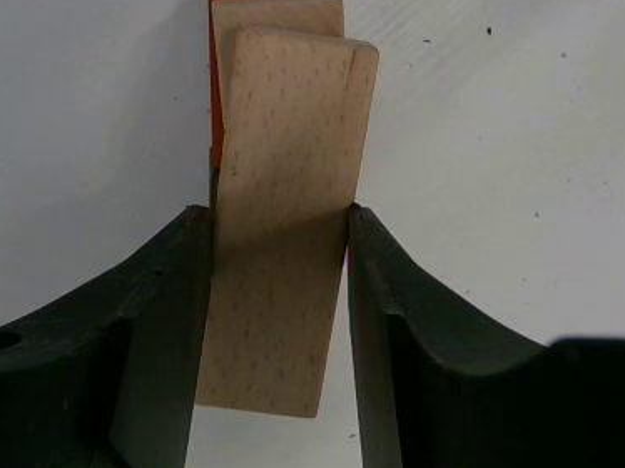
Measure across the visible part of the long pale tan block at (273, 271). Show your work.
Actual span ≈ 8.7 cm
Edges: (253, 410), (309, 34)
Span in pixels = √((309 − 253)² + (410 − 34)²) = 380 px
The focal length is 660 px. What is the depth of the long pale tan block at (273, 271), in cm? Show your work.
Distance = focal length × actual span / span in pixels = 660 × 8.7 / 380 = 15.1 cm
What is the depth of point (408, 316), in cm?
8.4
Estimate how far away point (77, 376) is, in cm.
6.3
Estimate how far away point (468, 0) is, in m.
0.214
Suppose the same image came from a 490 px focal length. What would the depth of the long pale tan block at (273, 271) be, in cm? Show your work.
Distance = focal length × actual span / span in pixels = 490 × 8.7 / 380 = 11.2 cm
